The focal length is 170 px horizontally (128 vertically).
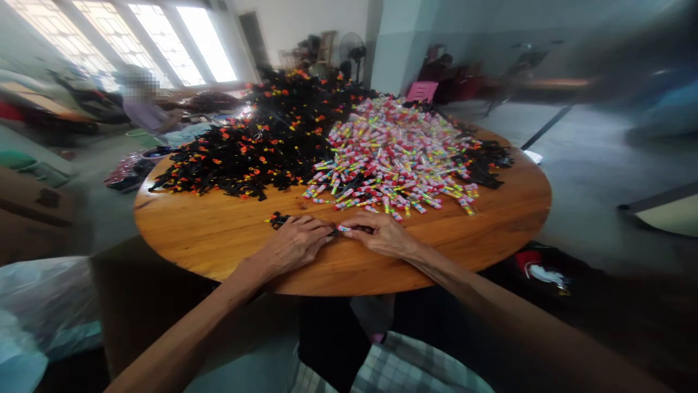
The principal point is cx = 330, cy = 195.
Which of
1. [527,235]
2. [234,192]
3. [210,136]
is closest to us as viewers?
[527,235]

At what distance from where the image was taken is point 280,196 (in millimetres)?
437

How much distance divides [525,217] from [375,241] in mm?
336

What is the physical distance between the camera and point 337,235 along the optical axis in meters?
0.314

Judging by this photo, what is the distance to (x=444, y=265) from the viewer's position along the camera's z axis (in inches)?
9.15

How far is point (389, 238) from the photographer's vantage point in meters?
0.248

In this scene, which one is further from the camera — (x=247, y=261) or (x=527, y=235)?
(x=527, y=235)

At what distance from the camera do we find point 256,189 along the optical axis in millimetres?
442

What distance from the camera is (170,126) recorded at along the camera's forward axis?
1.610 m

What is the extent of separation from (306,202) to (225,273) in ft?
0.753

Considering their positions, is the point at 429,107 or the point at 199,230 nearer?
the point at 199,230

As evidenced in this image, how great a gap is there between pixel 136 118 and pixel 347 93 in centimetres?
208.2

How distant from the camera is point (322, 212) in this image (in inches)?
15.02

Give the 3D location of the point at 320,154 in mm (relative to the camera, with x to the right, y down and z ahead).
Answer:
(-26, -145, 448)

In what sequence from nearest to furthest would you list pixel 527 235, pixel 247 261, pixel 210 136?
pixel 247 261, pixel 527 235, pixel 210 136

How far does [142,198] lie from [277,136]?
1.428 feet

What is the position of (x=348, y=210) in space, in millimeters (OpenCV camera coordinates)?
(41, 42, 379)

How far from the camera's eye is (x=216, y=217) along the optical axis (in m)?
0.390

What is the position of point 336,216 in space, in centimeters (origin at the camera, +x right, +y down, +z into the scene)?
(1.4, 6.0, 36.9)

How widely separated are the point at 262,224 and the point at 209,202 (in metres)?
0.188

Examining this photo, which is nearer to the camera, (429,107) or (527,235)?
(527,235)

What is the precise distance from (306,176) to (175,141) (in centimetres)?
156.3

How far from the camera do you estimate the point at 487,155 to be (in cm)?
50.7
